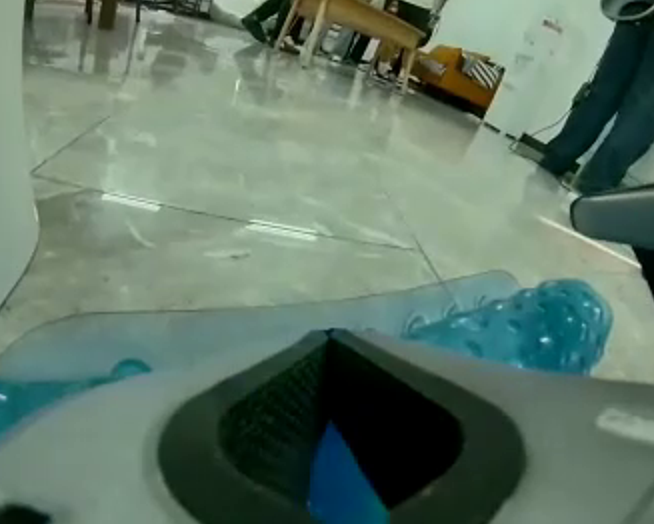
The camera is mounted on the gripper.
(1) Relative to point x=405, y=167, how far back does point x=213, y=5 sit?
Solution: 252 centimetres
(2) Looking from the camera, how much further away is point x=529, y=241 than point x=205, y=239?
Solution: 23 centimetres
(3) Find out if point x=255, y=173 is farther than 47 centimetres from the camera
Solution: no
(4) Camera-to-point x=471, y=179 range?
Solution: 64 centimetres
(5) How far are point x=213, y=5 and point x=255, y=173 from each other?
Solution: 462 centimetres
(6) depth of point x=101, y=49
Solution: 55 centimetres
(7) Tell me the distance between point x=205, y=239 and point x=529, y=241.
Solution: 49 centimetres
